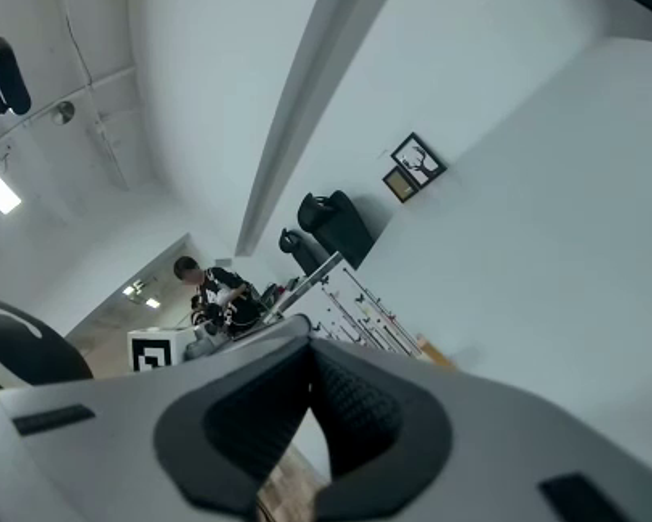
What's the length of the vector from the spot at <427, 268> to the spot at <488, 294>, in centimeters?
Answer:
Around 19.4cm.
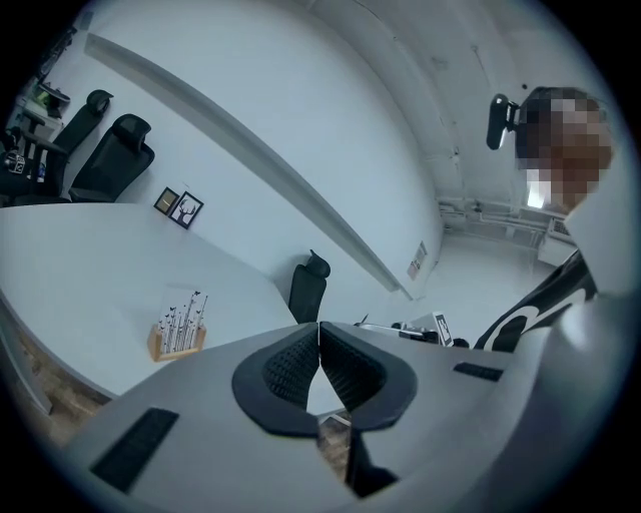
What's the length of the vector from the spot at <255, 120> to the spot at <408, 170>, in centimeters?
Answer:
Around 162.1cm.
